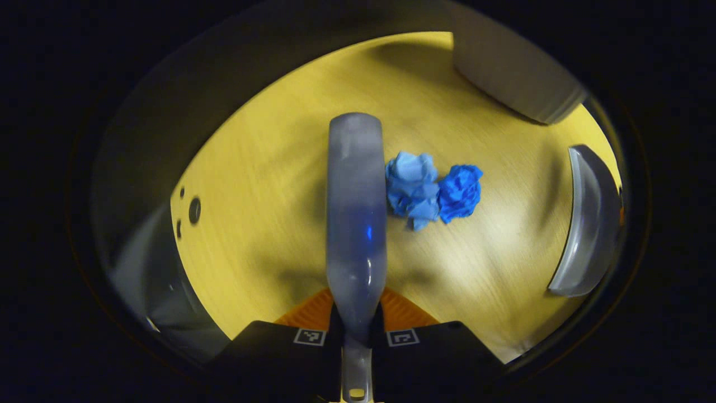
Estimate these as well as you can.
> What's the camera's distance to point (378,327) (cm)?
around 7.6 centimeters
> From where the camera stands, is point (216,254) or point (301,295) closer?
point (301,295)
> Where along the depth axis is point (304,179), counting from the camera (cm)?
around 16.7 centimeters
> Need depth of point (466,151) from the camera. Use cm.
around 13.3 centimeters
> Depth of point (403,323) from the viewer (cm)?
around 7.6 centimeters
